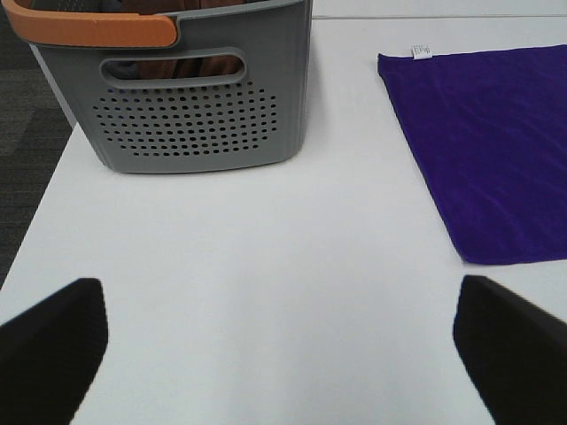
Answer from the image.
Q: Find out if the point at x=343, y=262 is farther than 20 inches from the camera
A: no
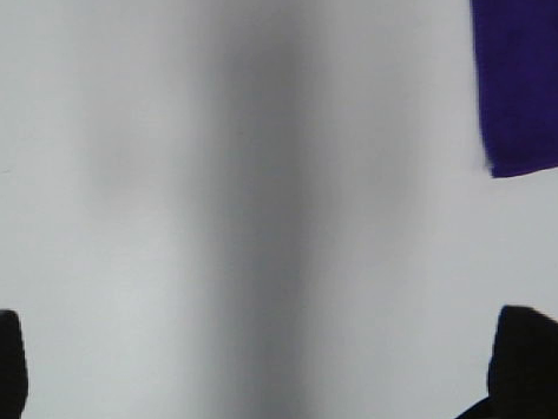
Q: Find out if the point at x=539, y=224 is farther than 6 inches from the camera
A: yes
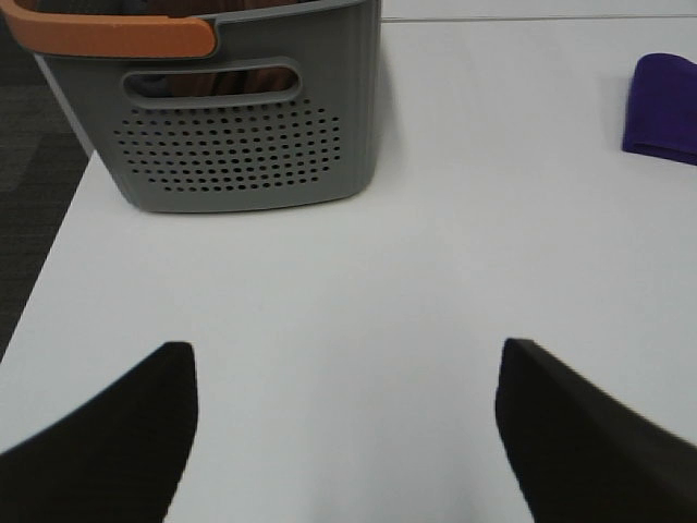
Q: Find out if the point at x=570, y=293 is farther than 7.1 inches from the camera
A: yes
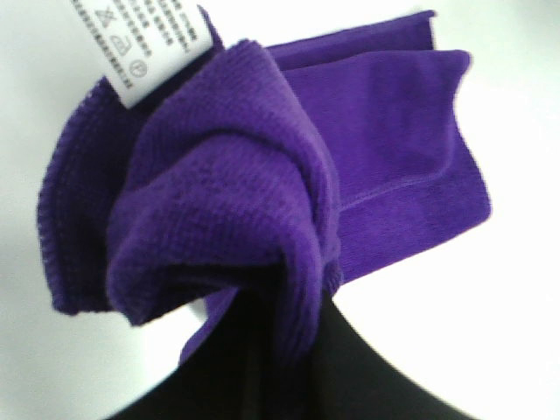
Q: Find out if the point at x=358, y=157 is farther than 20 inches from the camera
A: no
